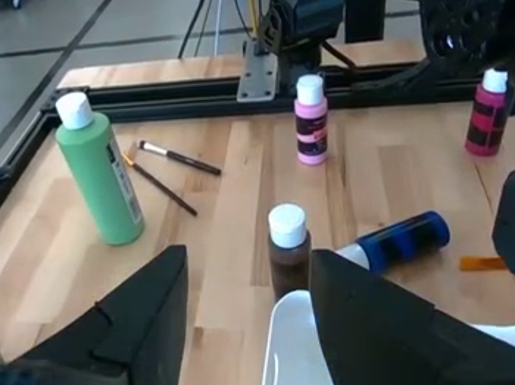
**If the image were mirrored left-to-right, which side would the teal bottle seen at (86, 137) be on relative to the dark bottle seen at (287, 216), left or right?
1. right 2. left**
1. right

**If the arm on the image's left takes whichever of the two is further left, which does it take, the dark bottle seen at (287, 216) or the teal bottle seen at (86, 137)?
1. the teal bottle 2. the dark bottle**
1. the teal bottle

